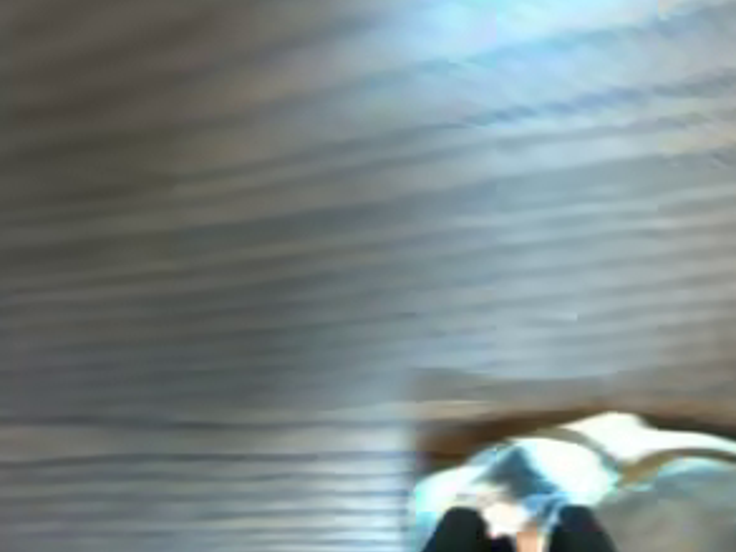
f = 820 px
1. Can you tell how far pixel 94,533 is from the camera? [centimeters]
Approximately 23.2 cm.
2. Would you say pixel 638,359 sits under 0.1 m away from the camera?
no
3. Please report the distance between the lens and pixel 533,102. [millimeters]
199 mm, roughly.
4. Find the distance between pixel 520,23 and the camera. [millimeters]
193 mm.
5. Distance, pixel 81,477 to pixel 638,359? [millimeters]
Roughly 151 mm in a straight line.
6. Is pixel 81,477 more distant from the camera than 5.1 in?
yes
